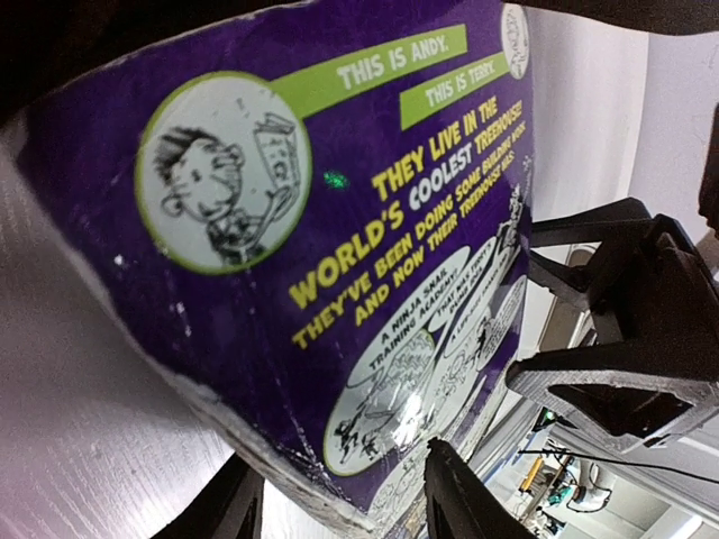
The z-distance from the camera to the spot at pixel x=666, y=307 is 13 centimeters.
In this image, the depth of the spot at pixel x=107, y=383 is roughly 7 centimeters.
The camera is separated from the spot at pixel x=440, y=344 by 10 centimeters.
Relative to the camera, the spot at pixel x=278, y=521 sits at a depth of 13 centimeters.
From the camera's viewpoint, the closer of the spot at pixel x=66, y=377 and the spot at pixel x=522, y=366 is the spot at pixel x=66, y=377.
